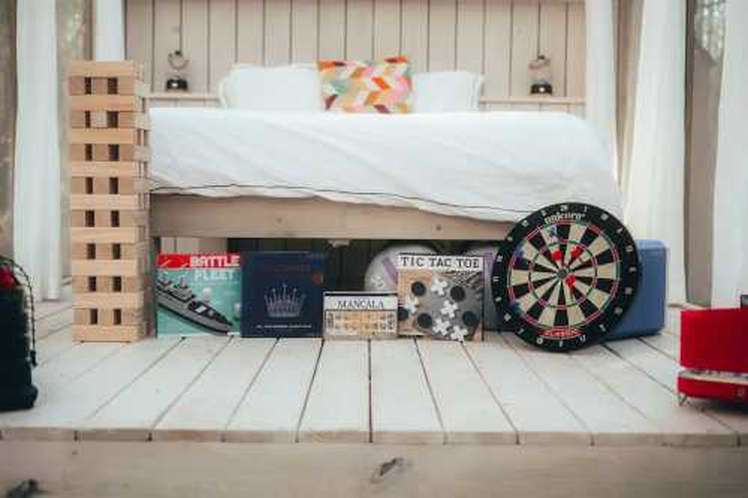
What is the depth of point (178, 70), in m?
3.77
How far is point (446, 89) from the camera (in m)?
3.68
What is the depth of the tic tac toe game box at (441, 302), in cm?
217.8
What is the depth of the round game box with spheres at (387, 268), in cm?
234.0
